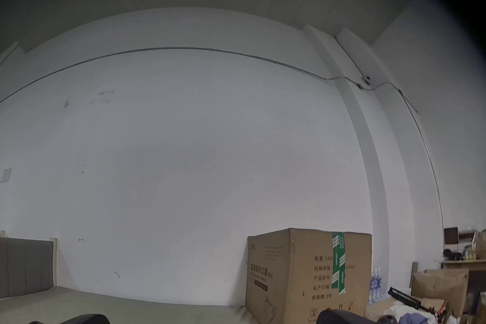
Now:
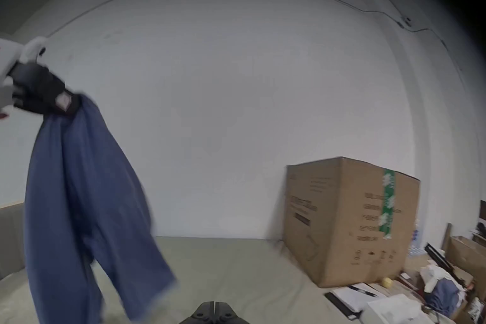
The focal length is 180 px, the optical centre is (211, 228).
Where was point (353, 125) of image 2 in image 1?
[309, 194]
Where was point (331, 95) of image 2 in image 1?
[290, 168]
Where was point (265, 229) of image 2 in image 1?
[228, 296]
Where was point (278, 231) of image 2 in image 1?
[241, 298]
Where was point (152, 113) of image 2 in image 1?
[129, 181]
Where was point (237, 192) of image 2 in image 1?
[201, 262]
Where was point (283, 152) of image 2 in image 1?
[244, 225]
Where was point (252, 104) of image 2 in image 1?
[218, 181]
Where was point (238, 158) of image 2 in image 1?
[203, 230]
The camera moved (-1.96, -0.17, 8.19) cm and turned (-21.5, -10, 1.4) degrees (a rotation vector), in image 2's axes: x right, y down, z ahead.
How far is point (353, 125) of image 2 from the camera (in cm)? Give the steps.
Match in image 1: (309, 194)
Lens distortion: too large to triangulate
Depth ≈ 89.5 cm
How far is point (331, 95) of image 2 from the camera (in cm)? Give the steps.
Match in image 1: (290, 168)
Lens distortion: too large to triangulate
Depth ≈ 85.2 cm
